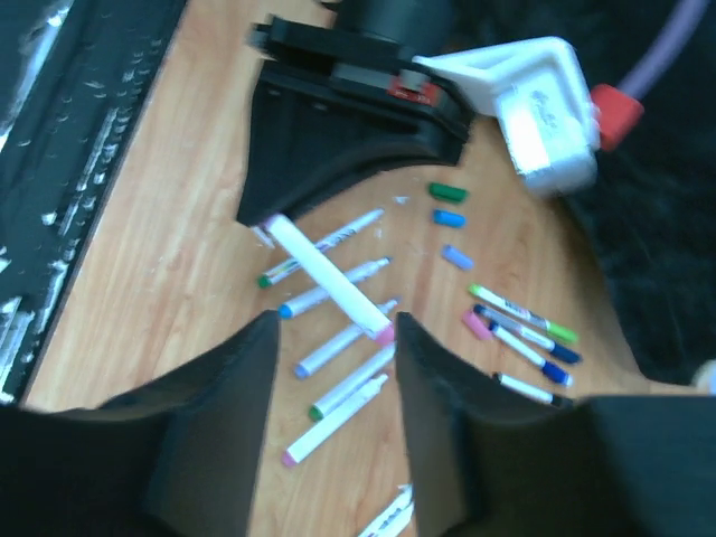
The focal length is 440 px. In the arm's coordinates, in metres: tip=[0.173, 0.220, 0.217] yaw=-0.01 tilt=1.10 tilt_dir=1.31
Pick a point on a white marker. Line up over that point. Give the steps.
White marker: pixel (317, 435)
Where the gripper would land: (230, 333)
Error right in the image ~ 0.067 m
Error up in the image ~ -0.076 m
Image right, in the arm's axes = (cos(yaw), sin(yaw)) = (cos(-0.01), sin(-0.01)) = (1.000, -0.010)
Image up, in the arm's axes = (-sin(yaw), cos(yaw)) = (0.010, 1.000)
Move = error right * image right + error up * image up = 0.067 * (1.000, -0.010) + (-0.076) * (0.010, 1.000) = (0.066, -0.077) m
Goal = tip + move = (0.173, 0.220) + (0.066, -0.077) = (0.239, 0.143) m
Length of the move = sqrt(0.066**2 + (-0.077)**2) = 0.101 m
Lined up already (within 0.02 m)? 0.101 >= 0.02, so no
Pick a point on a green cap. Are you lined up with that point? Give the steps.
Green cap: pixel (561, 332)
Where the gripper would land: (230, 333)
Error right in the image ~ 0.333 m
Error up in the image ~ 0.004 m
Image right, in the arm's axes = (cos(yaw), sin(yaw)) = (cos(-0.01), sin(-0.01)) = (1.000, -0.010)
Image up, in the arm's axes = (-sin(yaw), cos(yaw)) = (0.010, 1.000)
Move = error right * image right + error up * image up = 0.333 * (1.000, -0.010) + 0.004 * (0.010, 1.000) = (0.333, 0.001) m
Goal = tip + move = (0.173, 0.220) + (0.333, 0.001) = (0.506, 0.221) m
Length of the move = sqrt(0.333**2 + 0.001**2) = 0.333 m
Lined up (within 0.02 m)? 0.333 >= 0.02, so no
